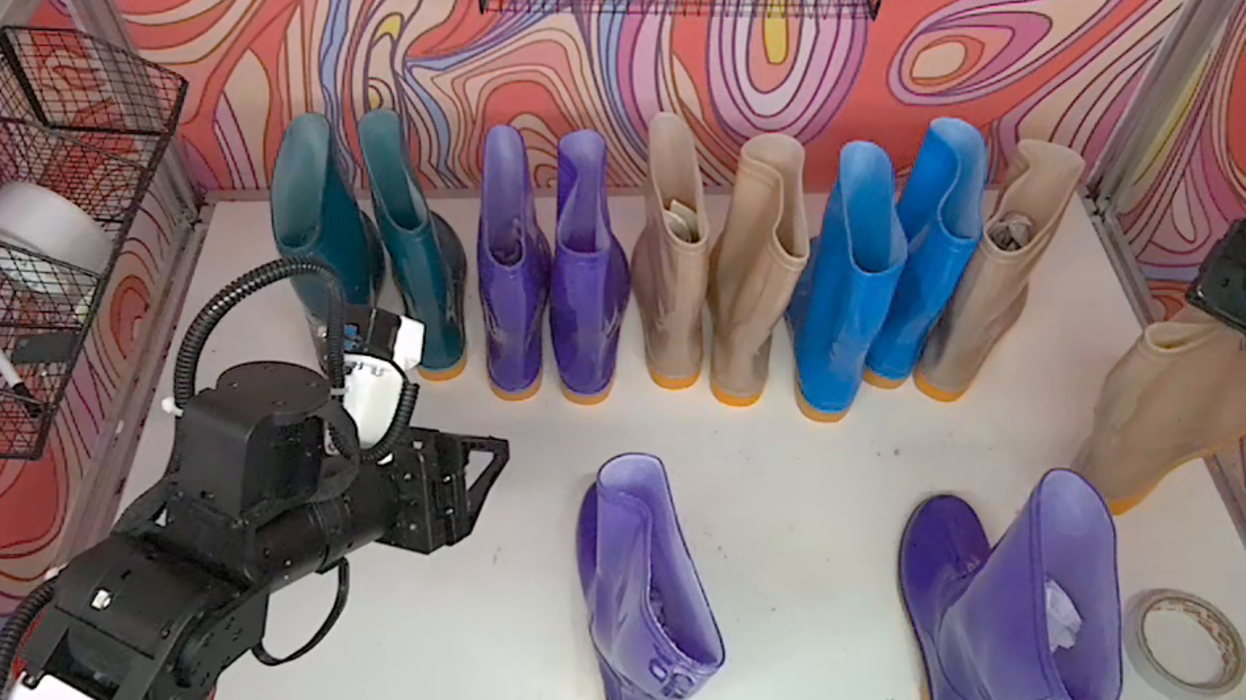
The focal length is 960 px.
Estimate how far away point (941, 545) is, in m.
0.89
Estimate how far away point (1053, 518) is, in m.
0.69
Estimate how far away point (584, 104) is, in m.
1.17
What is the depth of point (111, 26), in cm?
103.7
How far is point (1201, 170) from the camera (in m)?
1.08
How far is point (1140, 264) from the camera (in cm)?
121.5
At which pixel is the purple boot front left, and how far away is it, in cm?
(663, 634), 60.6 cm
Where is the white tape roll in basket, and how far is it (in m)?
(28, 216), 0.756 m
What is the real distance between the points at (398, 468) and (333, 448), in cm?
6.0
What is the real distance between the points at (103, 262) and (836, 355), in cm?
64.1
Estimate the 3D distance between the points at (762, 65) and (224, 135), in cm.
66.4
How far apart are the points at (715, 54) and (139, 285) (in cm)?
74.4
